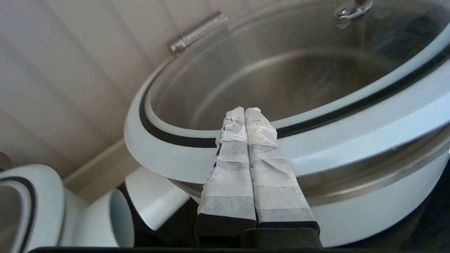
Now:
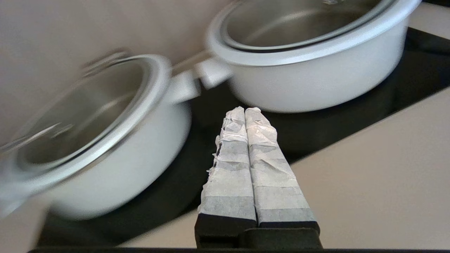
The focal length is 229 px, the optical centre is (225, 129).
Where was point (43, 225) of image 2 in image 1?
out of view
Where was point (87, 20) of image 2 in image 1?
out of view
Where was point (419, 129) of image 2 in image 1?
out of view
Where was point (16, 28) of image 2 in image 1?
out of view
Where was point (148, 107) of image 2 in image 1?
out of view
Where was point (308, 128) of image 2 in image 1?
out of view
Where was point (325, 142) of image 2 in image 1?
out of view
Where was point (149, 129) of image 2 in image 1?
out of view
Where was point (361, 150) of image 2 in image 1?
out of view
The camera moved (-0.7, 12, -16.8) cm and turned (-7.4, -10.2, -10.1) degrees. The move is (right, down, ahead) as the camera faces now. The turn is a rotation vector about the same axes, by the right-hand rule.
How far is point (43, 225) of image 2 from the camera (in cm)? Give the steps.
In image 1: out of view, so can't triangulate
Depth by eye ≈ 40.4 cm
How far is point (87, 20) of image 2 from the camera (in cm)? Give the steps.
In image 1: out of view, so can't triangulate
Depth by eye ≈ 49.6 cm
